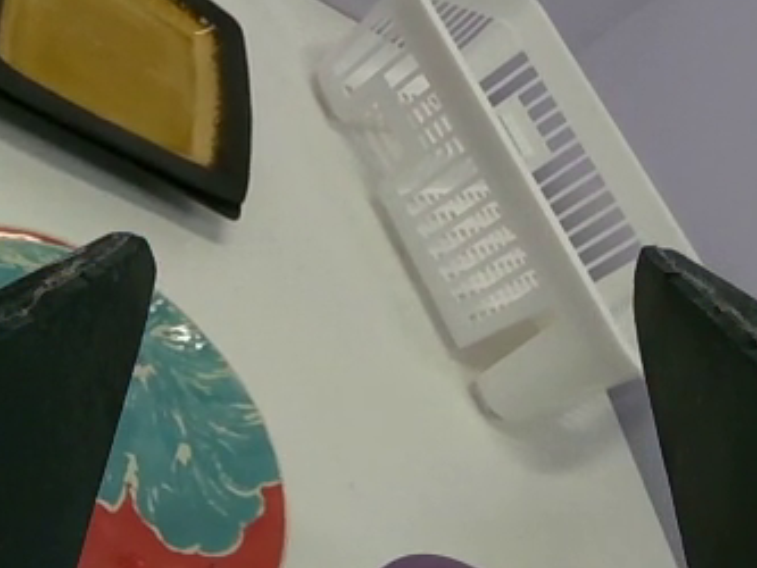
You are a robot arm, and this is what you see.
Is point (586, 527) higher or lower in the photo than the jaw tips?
lower
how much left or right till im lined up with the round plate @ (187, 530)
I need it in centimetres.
10.2 to the left
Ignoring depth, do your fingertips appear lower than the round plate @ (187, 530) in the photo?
no
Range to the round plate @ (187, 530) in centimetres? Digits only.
40.7
